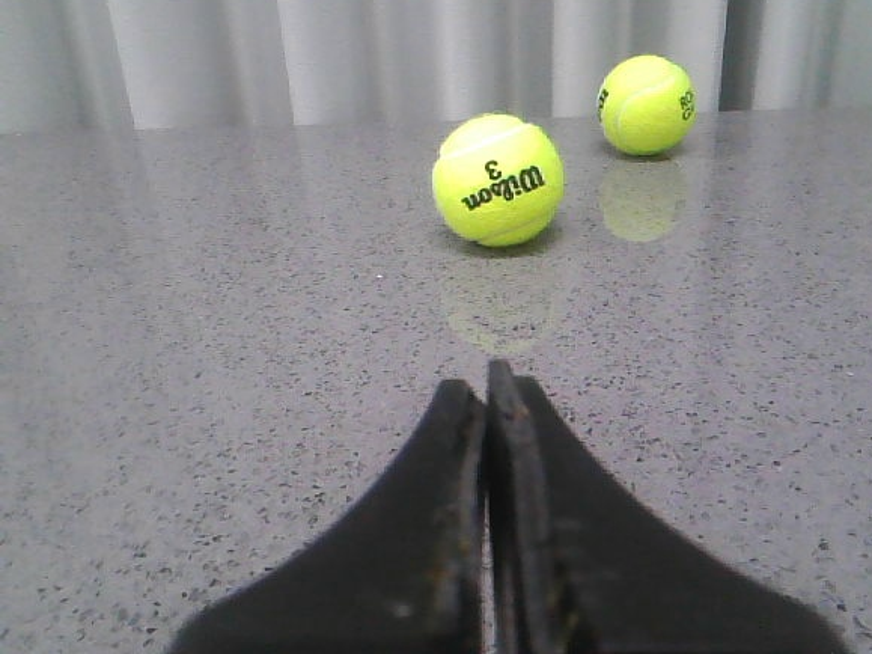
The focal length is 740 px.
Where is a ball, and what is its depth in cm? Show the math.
Pixel: (497, 172)
Endpoints: (432, 180), (564, 180)
Apparent size = 564 - 432 = 132 px
Actual size: about 6.6 cm
Distance = focal length * actual size / apparent size = 740 * 6.6 / 132 = 37.0 cm
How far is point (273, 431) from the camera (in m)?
0.254
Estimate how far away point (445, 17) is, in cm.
61.4
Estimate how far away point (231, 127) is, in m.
0.666
